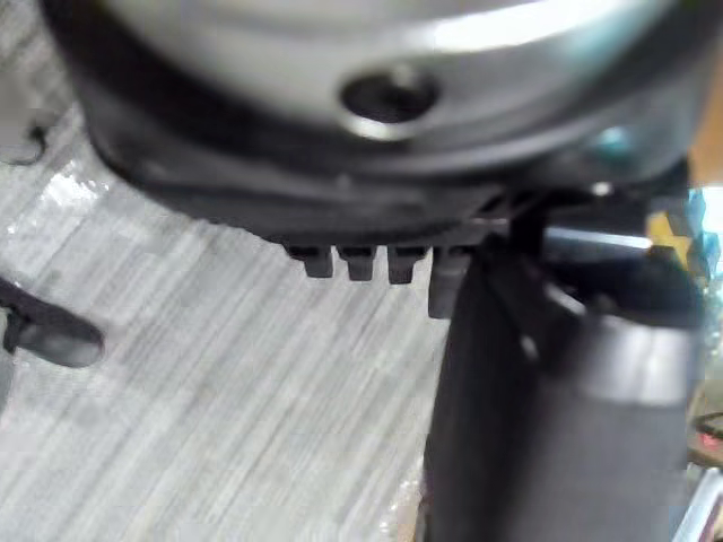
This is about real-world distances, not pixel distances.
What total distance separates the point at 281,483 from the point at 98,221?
0.59 m

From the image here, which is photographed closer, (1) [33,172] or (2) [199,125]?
(2) [199,125]

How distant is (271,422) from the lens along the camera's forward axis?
2.185ft

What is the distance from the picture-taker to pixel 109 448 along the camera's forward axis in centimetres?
55.8

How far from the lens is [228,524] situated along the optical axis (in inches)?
26.62

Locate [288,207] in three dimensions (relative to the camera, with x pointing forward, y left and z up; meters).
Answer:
(0.058, 0.015, 0.014)

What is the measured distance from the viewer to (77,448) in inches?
21.11

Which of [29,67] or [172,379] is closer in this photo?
[29,67]

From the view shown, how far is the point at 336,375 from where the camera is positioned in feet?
2.37

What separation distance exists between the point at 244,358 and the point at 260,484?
281mm

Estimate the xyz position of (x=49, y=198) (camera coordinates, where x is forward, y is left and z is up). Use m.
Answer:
(0.460, 0.453, 0.125)

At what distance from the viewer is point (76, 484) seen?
539mm

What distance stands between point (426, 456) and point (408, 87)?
0.244ft

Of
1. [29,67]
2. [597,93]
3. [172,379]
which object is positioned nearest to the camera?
[597,93]

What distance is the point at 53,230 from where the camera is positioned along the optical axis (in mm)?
470

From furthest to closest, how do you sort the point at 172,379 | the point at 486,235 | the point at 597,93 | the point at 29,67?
the point at 172,379
the point at 29,67
the point at 486,235
the point at 597,93

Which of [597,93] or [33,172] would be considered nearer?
[597,93]

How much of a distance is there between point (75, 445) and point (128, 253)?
32.3cm

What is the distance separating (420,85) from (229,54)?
0.94 inches

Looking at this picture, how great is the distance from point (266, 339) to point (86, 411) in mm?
290

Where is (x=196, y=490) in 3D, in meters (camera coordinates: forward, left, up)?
(0.640, 0.343, -0.384)

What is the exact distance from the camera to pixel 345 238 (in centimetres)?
7.8

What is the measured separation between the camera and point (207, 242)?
22.03 inches
